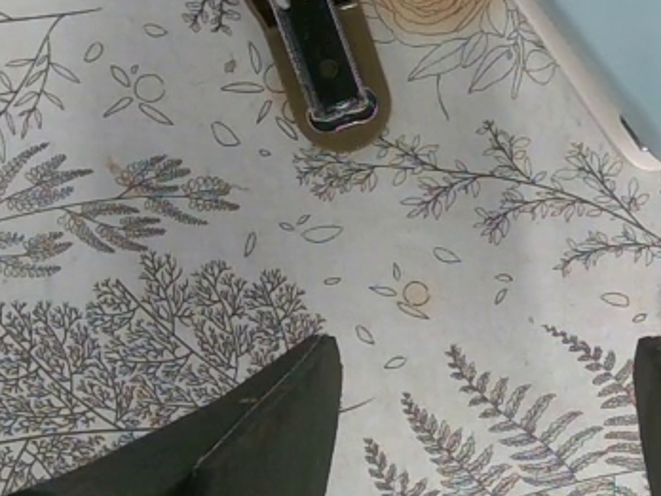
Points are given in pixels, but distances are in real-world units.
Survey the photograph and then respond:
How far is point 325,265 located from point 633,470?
4.39 inches

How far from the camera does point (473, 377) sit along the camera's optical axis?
240mm

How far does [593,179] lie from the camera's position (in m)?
0.227

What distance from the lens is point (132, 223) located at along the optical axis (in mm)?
249

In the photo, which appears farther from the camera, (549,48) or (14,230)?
(14,230)

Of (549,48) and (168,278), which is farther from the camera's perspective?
(168,278)

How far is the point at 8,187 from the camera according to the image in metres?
0.253

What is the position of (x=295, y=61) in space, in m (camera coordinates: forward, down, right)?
(0.219, -0.049, -0.008)

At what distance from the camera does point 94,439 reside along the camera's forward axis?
0.259 meters

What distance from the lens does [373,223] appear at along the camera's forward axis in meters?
0.239

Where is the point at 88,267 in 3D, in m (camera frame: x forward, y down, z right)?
(0.252, 0.005, -0.067)

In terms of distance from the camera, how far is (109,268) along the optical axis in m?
0.251

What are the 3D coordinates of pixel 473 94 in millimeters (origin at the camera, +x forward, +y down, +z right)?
(230, -44, 41)

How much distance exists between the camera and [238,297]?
24.7 centimetres

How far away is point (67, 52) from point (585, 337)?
0.551ft

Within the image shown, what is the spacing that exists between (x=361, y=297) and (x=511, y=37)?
3.40 inches

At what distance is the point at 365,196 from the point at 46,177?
90 millimetres

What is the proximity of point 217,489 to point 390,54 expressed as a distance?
167mm

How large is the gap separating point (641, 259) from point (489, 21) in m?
0.082

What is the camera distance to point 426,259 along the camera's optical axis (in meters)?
0.238
